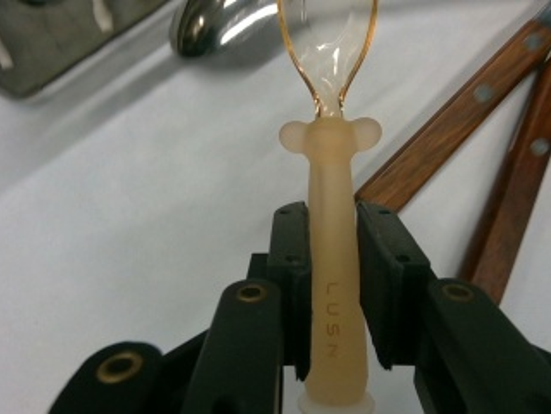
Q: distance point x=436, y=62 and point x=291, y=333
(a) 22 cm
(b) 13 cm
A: (b)
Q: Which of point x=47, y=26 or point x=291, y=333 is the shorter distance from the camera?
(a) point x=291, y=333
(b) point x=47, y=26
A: (a)
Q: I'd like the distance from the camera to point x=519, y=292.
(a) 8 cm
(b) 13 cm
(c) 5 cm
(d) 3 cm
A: (b)
